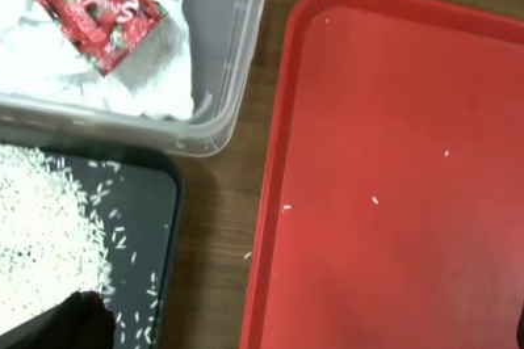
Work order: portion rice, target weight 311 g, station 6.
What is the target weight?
311 g
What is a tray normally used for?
A tray is normally used for holding or carrying food and other items.
Determine whether the napkin near <28, 24> is within 160mm of the end-effector fingertips. (Y/N)
N
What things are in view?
Red tray, dark tray, white grains, clear plastic container, white tissue, red packet, wooden surface.
Work out how far left or right the black tray near <151, 215> is from the claw. (in mm)
left by 110mm
How far forward until the jaws are level with the black tray near <151, 215> in mm?
170mm
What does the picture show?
A red tray, a dark tray of white grains and a clear container with a red packet on white tissue sit on a wooden surface.
